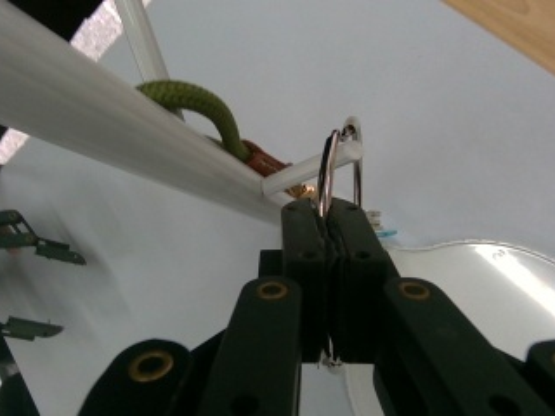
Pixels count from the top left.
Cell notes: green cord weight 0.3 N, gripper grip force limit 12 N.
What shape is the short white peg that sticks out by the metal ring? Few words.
Straight rod with a rounded end
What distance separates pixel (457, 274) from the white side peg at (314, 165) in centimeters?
~17.3 cm
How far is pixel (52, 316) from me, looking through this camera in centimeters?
~37.0 cm
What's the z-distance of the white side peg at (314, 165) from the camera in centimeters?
~11.9 cm
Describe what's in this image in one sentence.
A black gripper holds a metal ring attached to a green cord beside a white pole with a short peg, above a pale tabletop.
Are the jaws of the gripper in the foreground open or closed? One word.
Closed
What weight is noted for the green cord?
The green cord's weight is noted as 0.3 N.
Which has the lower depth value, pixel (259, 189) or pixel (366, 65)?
pixel (259, 189)
